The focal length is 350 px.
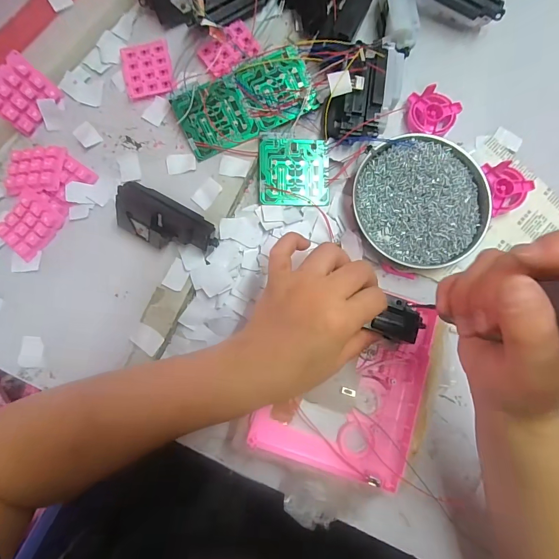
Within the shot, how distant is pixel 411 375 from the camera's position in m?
0.310

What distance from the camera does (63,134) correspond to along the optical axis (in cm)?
36.0

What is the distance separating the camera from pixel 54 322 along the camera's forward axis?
1.105 ft

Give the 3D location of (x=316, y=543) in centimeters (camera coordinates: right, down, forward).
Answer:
(3.9, 28.2, 36.9)

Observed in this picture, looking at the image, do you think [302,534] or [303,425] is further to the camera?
[302,534]

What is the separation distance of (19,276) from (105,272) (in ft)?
0.276

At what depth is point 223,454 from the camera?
0.336 meters

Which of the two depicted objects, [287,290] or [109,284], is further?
[109,284]

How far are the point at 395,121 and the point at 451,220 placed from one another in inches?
5.09

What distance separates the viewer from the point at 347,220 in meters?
0.362

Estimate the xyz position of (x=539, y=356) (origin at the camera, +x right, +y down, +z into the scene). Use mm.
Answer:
(115, 34, 153)

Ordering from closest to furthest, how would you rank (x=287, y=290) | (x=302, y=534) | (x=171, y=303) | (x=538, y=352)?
(x=538, y=352) < (x=287, y=290) < (x=171, y=303) < (x=302, y=534)

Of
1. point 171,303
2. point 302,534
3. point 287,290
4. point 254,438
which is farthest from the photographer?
point 302,534

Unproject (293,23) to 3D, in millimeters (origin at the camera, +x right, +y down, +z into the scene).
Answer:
(15, -281, 380)

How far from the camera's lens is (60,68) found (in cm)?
36.4

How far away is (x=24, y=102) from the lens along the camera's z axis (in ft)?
1.132

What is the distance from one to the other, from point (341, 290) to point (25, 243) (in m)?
0.309

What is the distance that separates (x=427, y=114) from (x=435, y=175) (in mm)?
71

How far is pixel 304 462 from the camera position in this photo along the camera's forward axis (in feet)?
0.986

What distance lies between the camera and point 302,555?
1.188 feet

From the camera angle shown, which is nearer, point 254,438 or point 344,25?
point 254,438

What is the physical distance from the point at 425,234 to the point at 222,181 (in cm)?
21.3

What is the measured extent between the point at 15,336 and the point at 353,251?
34.1cm
